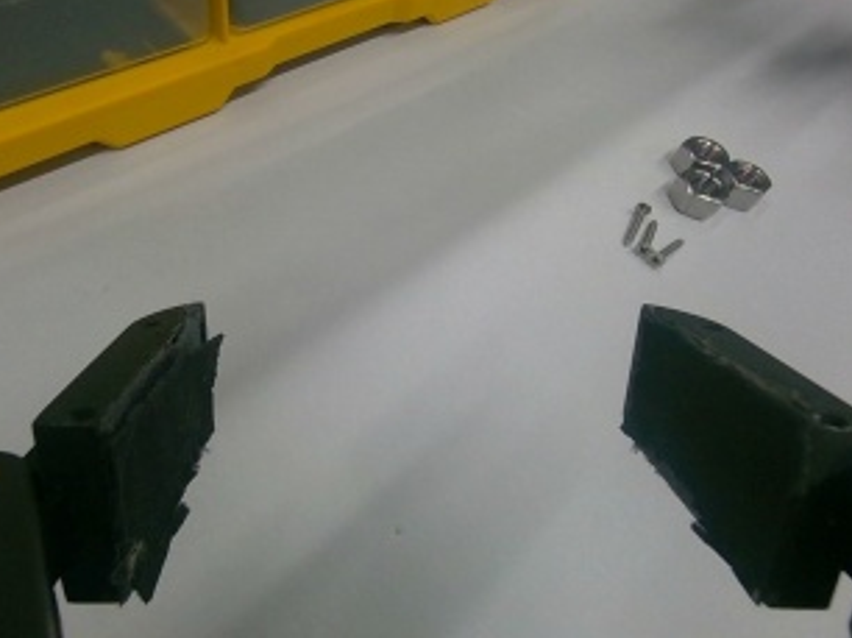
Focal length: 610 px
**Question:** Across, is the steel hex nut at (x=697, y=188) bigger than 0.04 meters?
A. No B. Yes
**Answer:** A. No

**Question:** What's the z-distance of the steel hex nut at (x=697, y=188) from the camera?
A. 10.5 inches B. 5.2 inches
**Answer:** A. 10.5 inches

